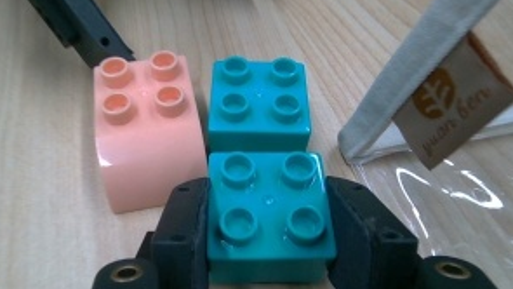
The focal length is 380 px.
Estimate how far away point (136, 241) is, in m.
0.114
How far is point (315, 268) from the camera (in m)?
0.084
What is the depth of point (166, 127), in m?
0.112
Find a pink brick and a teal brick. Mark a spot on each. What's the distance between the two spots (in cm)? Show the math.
Pink brick: at (146, 129), depth ≈ 11.1 cm
Teal brick: at (268, 221), depth ≈ 8.4 cm
Difference across the image ≈ 4.1 cm
Depth difference = 11.1 - 8.4 = 2.7 cm
Total distance = sqrt(difference across the image^2 + depth difference^2) = sqrt(4.1^2 + 2.7^2) = 4.9 cm
